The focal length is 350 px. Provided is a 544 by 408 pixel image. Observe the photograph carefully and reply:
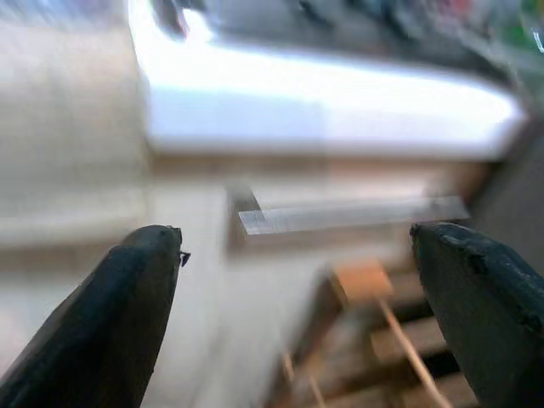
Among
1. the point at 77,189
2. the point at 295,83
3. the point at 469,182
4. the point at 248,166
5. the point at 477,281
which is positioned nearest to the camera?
the point at 477,281

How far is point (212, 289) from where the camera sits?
277mm

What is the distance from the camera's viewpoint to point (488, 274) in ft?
0.220

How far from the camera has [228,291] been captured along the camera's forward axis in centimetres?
28.6

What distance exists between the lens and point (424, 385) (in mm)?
248

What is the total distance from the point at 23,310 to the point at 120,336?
220mm

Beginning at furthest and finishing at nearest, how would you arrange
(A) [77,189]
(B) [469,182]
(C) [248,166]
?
(B) [469,182] > (C) [248,166] > (A) [77,189]

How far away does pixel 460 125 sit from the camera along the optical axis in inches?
8.67

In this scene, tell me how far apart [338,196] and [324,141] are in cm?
5.6

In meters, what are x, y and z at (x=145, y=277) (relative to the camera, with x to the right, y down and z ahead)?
(-0.026, 0.016, 0.071)

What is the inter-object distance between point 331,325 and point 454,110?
217mm

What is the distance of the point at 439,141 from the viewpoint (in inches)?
8.74

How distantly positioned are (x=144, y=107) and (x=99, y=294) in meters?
0.098

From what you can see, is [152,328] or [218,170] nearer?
[152,328]

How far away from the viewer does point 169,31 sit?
0.557 feet

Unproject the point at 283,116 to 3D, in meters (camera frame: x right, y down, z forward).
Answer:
(0.005, -0.042, 0.173)

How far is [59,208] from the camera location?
14.9 centimetres

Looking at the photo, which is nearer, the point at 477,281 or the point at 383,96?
the point at 477,281

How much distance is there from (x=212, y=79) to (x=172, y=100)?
2.0 cm

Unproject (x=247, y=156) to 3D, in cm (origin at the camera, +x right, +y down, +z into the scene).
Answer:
(-1.4, -2.4, 19.2)

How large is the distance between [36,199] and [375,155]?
0.181m

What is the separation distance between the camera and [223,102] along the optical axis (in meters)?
0.158
